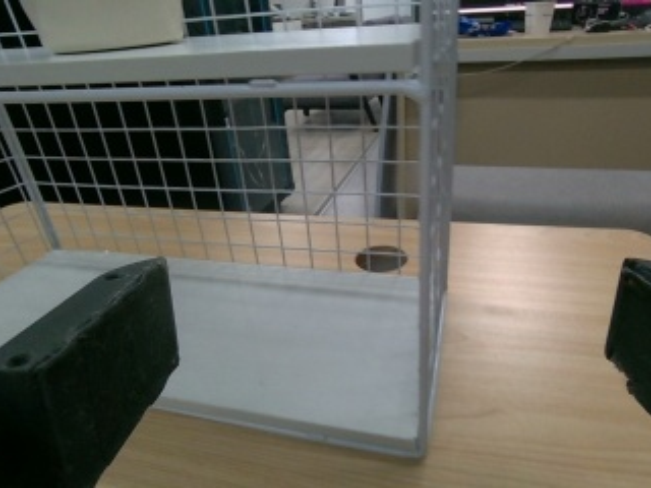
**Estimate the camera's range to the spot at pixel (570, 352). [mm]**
About 287 mm.

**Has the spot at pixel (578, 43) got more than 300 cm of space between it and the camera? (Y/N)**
N.

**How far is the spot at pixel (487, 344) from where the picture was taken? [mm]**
About 304 mm.

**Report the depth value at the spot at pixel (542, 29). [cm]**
About 141.0 cm.

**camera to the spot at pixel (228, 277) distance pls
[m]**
About 0.386 m.

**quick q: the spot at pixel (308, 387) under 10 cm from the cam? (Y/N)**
N.

